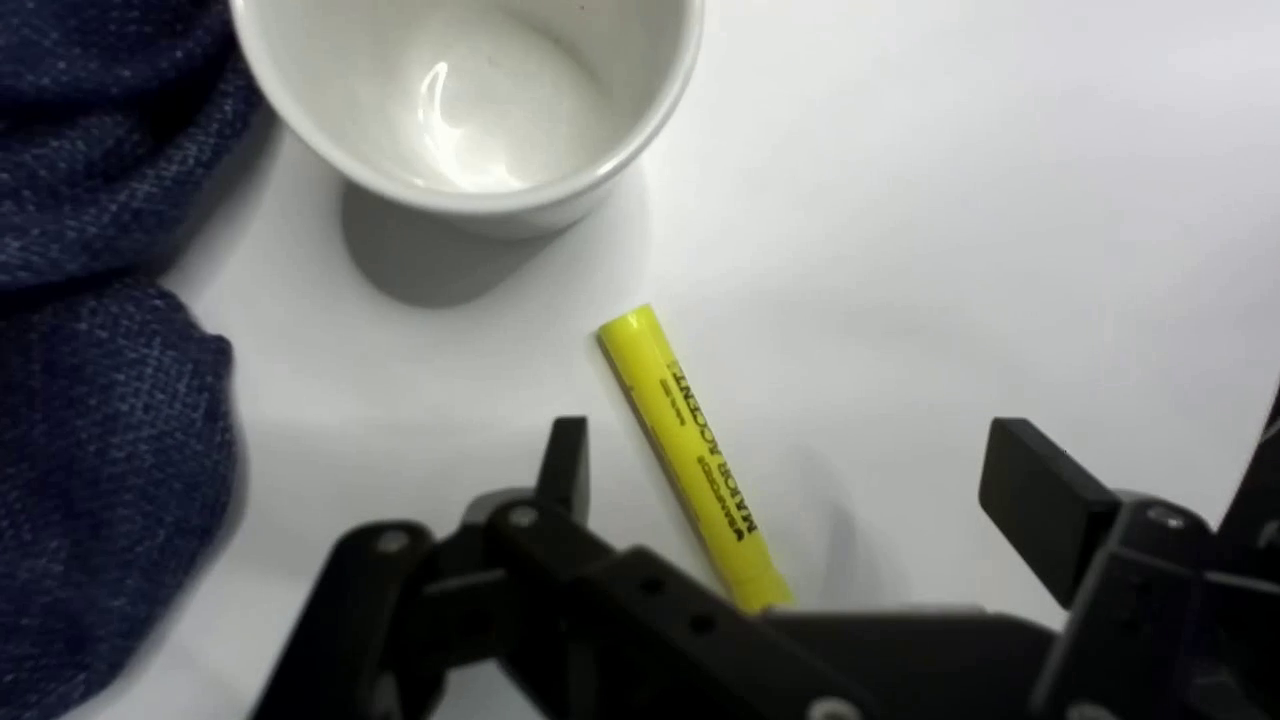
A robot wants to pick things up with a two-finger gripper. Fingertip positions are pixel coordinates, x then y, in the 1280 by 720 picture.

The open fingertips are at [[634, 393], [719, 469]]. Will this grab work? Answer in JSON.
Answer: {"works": false, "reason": "too_narrow"}

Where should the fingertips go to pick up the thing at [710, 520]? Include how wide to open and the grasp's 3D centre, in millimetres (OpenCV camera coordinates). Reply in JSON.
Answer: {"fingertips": [[640, 491], [746, 435]], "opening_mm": 39, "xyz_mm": [16, 33, 238]}

